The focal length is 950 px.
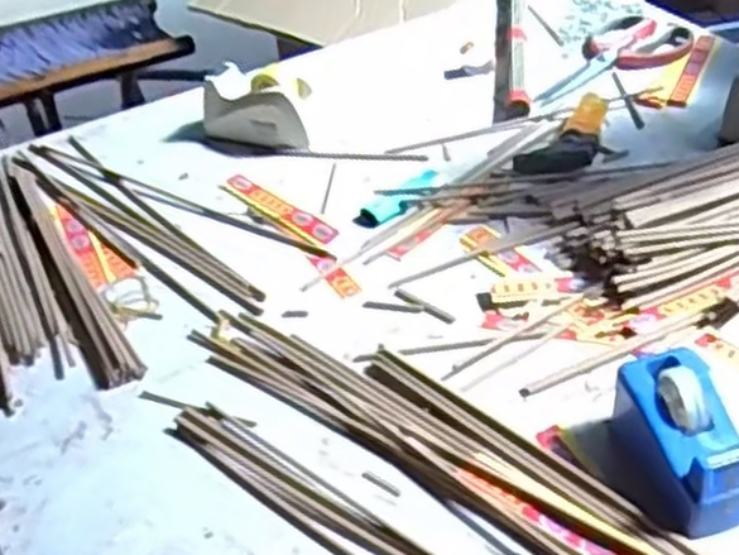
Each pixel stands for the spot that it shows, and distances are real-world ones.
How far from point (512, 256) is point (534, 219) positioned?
0.049 metres

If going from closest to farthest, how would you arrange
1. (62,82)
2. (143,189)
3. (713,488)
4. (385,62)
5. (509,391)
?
(713,488) < (509,391) < (143,189) < (385,62) < (62,82)

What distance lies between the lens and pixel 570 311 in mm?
654

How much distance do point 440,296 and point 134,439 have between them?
0.751 ft

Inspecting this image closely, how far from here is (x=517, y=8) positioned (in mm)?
1054

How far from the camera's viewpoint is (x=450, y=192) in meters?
0.791

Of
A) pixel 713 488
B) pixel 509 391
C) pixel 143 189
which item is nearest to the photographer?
pixel 713 488

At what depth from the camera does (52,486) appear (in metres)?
0.600

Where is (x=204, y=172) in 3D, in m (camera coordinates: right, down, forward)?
(-0.145, -0.093, 0.868)

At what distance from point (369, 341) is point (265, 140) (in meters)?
0.297

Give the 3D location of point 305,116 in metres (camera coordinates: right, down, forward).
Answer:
(-0.056, -0.144, 0.868)

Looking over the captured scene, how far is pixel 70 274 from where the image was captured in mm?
763

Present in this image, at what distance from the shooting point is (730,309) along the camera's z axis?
2.023 feet

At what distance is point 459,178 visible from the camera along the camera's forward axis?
0.810m

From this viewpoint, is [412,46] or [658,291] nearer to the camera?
[658,291]

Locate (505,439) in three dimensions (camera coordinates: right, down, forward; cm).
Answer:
(8.3, 9.9, 57.0)

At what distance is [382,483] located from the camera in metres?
0.559

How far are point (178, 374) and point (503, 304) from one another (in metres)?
0.227

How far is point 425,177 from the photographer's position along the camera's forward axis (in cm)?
81.5

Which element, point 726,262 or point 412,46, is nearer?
point 726,262

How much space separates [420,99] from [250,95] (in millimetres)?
159

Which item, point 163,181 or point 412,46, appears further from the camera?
point 412,46

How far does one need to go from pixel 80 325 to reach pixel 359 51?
480 millimetres
